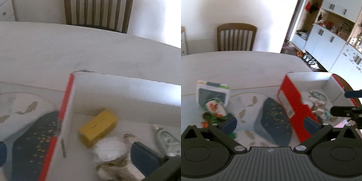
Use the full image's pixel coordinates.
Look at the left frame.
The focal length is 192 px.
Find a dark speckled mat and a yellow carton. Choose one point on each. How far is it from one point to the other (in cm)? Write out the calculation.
Dark speckled mat: at (33, 144), depth ~ 34.9 cm
Yellow carton: at (98, 128), depth ~ 33.0 cm
Difference in the image plane ~ 12.5 cm
Depth difference = 34.9 - 33.0 = 1.9 cm
Distance = sqrt(difference in the image plane**2 + depth difference**2) = sqrt(12.5**2 + 1.9**2) = 12.6 cm
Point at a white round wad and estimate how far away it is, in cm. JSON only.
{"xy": [110, 150], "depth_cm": 30.2}
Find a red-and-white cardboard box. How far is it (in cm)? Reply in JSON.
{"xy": [138, 88], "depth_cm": 31.1}
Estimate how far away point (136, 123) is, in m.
0.366
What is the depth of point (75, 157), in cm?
32.8
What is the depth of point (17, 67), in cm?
49.8
